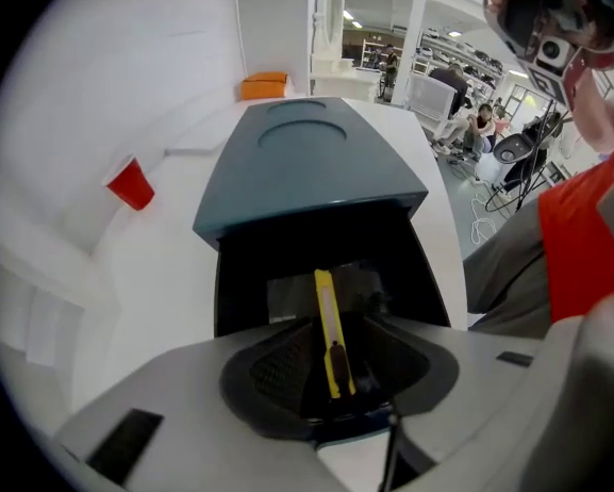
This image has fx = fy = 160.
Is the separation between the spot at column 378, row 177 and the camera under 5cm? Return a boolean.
False
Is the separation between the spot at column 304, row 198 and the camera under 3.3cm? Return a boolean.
False
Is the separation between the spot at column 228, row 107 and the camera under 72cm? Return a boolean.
True
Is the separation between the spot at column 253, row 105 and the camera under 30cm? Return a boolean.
True
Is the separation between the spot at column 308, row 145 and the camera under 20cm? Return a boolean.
True
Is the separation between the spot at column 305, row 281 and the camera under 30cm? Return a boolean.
True
